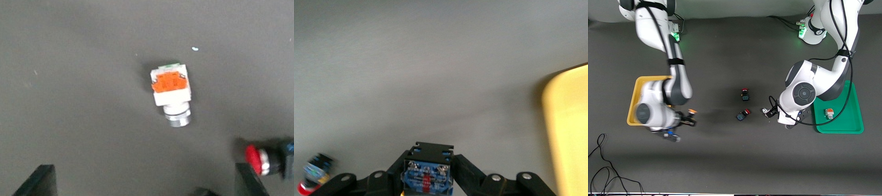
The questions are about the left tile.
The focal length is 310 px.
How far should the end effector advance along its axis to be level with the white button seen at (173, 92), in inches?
6.0
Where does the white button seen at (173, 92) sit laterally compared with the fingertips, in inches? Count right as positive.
+0.7
